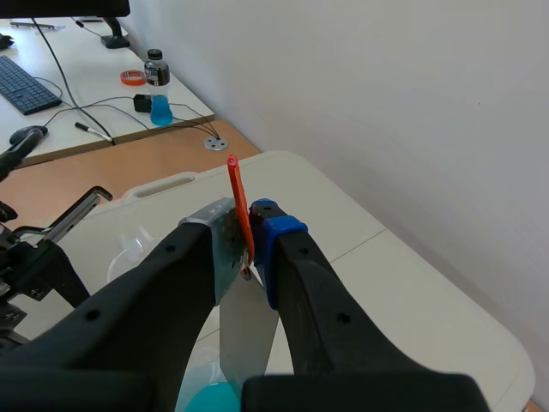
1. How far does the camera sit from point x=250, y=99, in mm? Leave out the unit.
994
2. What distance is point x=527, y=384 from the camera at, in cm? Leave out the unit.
41.4
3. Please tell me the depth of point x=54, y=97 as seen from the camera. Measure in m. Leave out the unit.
1.063
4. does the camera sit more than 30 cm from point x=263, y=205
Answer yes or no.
no
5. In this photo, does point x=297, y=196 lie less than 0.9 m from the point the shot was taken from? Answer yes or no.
yes
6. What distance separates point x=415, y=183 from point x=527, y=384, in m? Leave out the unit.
0.368
